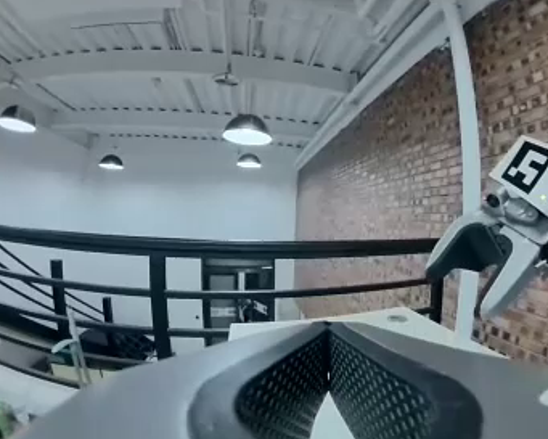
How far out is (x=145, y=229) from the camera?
17.947ft

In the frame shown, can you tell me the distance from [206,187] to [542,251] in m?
5.787

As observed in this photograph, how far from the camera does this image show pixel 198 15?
78.02 inches

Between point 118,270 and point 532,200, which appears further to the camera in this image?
point 118,270

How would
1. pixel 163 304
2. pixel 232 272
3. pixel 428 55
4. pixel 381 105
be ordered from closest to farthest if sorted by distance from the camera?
1. pixel 163 304
2. pixel 428 55
3. pixel 381 105
4. pixel 232 272

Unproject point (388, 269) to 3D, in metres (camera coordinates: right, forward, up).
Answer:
(0.993, 1.968, -0.458)

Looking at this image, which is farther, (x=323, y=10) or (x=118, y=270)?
(x=118, y=270)

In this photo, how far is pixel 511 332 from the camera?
2.559 ft

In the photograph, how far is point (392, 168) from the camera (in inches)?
76.25

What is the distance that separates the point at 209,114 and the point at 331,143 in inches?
96.18

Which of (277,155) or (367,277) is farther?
(277,155)

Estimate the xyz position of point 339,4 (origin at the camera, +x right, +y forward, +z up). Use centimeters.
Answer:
(46.2, 153.8, 179.7)

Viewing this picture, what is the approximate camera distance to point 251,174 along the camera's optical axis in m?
5.713

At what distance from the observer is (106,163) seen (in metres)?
4.466

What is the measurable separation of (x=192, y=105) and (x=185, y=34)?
1853 millimetres

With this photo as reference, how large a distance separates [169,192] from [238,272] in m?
2.729

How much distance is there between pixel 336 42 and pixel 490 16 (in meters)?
1.741

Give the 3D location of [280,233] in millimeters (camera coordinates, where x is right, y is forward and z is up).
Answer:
(148, 5925, -353)

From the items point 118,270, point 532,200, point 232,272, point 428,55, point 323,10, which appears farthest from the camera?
point 232,272

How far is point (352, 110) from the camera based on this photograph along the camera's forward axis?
2.785 metres

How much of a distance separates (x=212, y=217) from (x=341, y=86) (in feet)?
13.309

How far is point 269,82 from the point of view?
271.9 cm

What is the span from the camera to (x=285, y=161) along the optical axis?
5811mm
